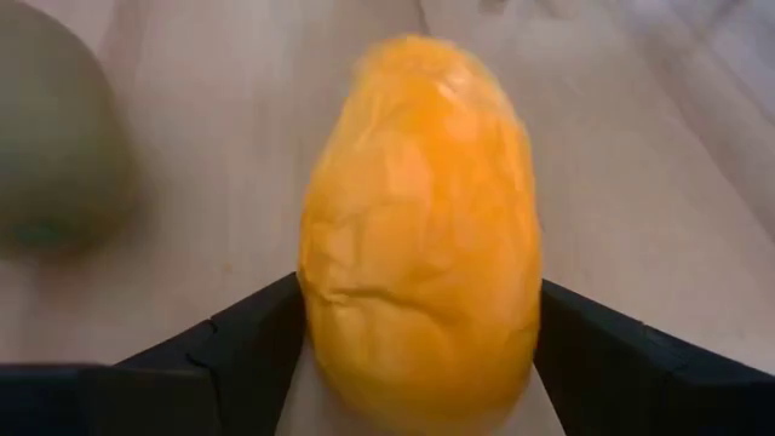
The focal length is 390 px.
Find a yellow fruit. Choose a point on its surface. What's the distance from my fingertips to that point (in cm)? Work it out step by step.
Where the fingertips would meet: at (423, 287), depth ≈ 10.9 cm
Yellow fruit: at (420, 254), depth ≈ 8.0 cm
Ahead = object depth - fingertip depth = 8.0 - 10.9 = -2.9 cm
Right of the fingertips ≈ -0.3 cm
Down from the fingertips ≈ -1.1 cm
Total distance = √(ahead² + right² + down²) = √((-2.9)² + (-0.3)² + (-1.1)²) = 3.1 cm
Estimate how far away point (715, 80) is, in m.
0.206
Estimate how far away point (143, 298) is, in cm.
10.8
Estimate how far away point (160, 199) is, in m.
0.124
